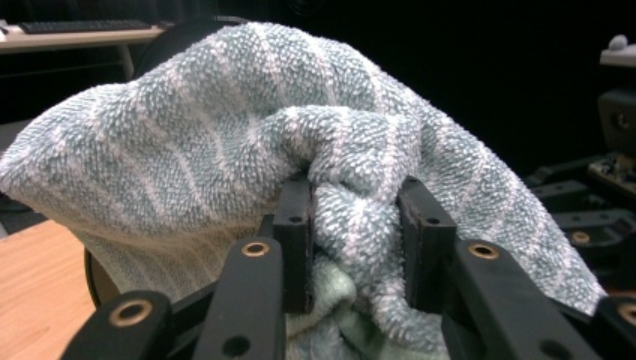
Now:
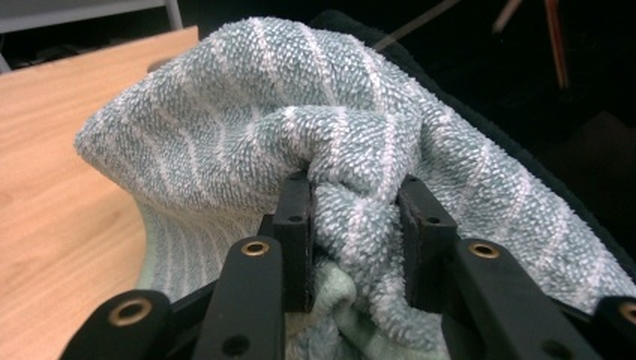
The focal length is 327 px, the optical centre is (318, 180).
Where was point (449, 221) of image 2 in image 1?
on the gripper
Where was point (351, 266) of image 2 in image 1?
moved
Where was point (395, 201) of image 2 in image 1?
moved
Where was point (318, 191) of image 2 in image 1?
moved
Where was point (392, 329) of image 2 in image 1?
moved
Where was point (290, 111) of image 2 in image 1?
moved
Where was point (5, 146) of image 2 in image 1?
out of view
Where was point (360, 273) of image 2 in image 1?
moved
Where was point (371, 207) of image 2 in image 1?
moved
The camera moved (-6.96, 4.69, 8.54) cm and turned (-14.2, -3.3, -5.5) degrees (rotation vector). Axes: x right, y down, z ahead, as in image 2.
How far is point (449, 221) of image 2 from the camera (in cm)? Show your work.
Same point in image 1: it moves with the camera, so can't triangulate
Estimated depth ≈ 7.6 cm
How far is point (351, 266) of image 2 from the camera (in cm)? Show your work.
Same point in image 1: it moved, so can't triangulate
Estimated depth ≈ 8.3 cm
